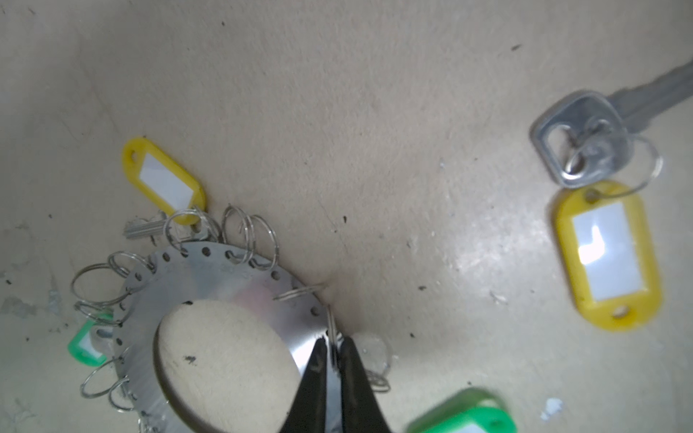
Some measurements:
Input: Estimate the camera's range to pixel (236, 276).
Output: 11.0 centimetres, roughly.
Input: Estimate the distance between the camera and pixel (192, 142).
Output: 10.2 centimetres.
Input: distance camera pixel (608, 119)
Output: Pixel (608, 119) sits about 7.6 centimetres away.
Input: Give me the direct distance from pixel (330, 219) to pixel (192, 142).
Output: About 6.8 centimetres.
Input: Give me the direct distance from pixel (600, 162) to pixel (608, 119).
Output: roughly 1.2 centimetres
Input: Camera-to-pixel (600, 162) range?
Output: Roughly 7.9 centimetres.
Input: Does pixel (330, 219) fall at a range of less than 4.6 centimetres from the camera? (Y/N)
Output: N
